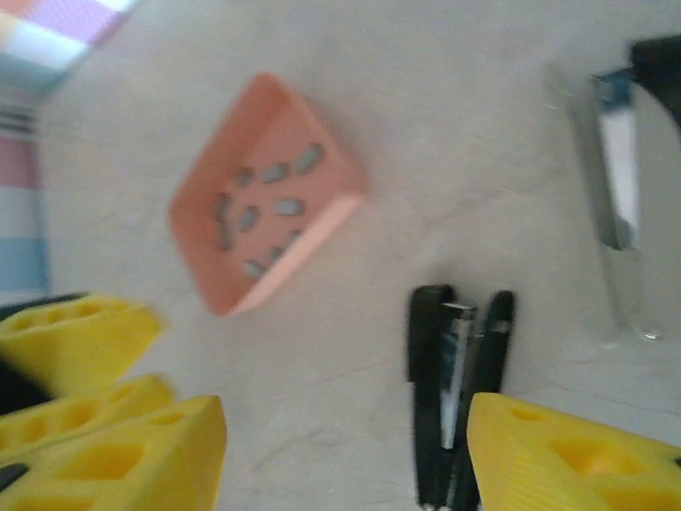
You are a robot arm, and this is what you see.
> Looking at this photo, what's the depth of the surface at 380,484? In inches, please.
Maybe 13 inches.
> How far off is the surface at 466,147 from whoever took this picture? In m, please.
The camera is 0.28 metres from the surface at 466,147.
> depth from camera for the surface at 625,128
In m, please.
I'd estimate 0.23 metres.
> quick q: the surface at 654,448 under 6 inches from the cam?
Yep.
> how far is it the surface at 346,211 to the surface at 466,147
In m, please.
approx 0.10 metres
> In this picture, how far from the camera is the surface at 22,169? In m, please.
Roughly 0.72 metres from the viewpoint.
